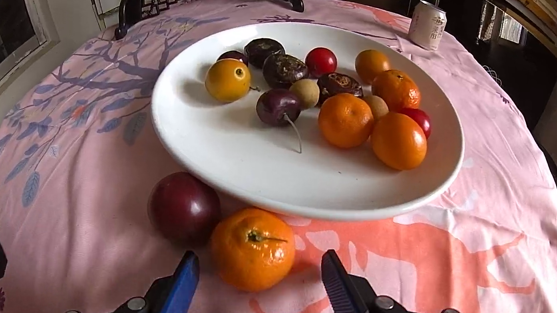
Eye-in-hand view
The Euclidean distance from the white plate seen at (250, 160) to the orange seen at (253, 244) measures 73 millimeters.
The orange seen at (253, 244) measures 37 millimeters across.
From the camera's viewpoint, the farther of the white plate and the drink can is the drink can.
